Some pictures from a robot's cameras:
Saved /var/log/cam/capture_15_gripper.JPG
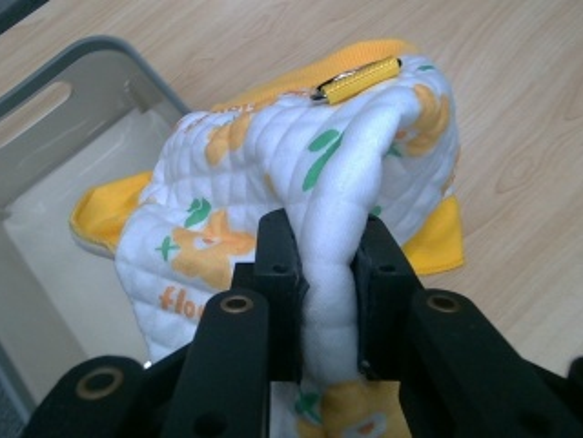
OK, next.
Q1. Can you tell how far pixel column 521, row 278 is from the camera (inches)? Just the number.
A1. 12.6

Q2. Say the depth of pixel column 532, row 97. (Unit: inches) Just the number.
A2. 14.4

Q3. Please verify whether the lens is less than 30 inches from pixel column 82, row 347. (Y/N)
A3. Y

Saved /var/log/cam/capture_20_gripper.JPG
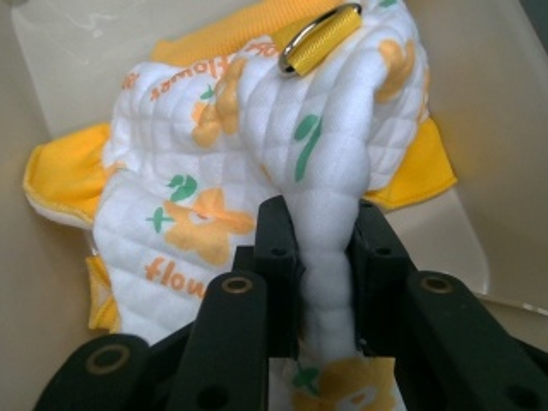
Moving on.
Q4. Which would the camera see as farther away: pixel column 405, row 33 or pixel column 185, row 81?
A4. pixel column 185, row 81

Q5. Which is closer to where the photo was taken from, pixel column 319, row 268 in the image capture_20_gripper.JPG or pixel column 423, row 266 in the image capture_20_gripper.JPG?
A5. pixel column 319, row 268 in the image capture_20_gripper.JPG

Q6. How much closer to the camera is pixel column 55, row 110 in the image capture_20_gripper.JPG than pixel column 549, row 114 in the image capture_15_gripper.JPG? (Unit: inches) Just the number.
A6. 7.0

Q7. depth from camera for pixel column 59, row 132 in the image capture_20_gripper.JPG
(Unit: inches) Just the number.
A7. 7.1

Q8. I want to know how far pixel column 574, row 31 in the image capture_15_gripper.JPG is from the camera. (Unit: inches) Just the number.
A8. 15.1

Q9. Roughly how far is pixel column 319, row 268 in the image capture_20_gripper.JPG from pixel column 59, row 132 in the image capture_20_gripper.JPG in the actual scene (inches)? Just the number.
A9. 6.4

